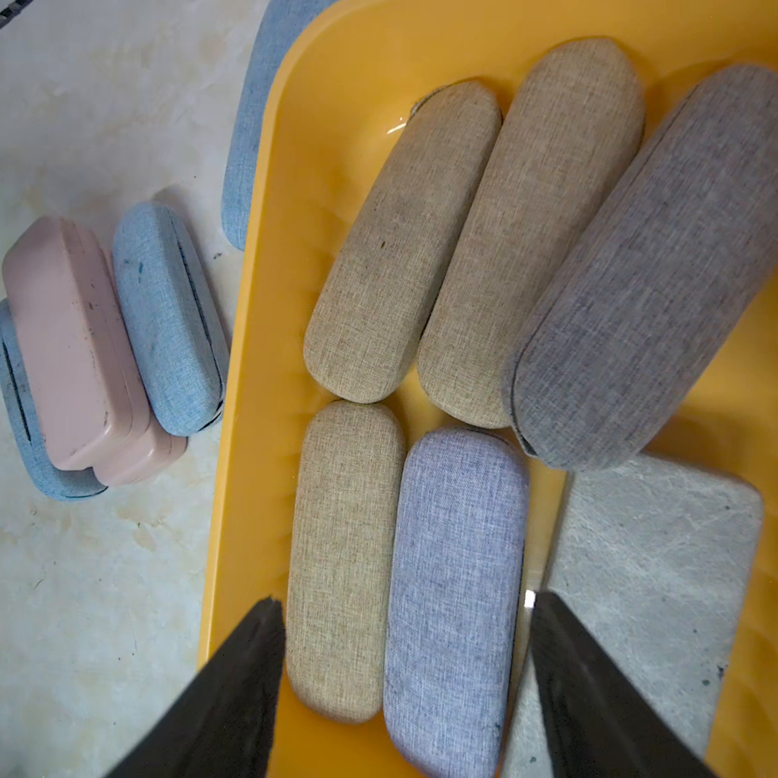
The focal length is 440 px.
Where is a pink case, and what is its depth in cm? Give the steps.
Pixel: (87, 387)
Edge pixels: (43, 217), (107, 461)
Size in pixels = √((107 − 43)² + (461 − 217)²) = 252 px
Actual size ≈ 17.1 cm
Distance = focal length × actual size / size in pixels = 440 × 17.1 / 252 = 29.9 cm
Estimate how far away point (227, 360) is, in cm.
30.8
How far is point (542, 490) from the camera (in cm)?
21.7
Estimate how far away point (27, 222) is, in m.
0.425
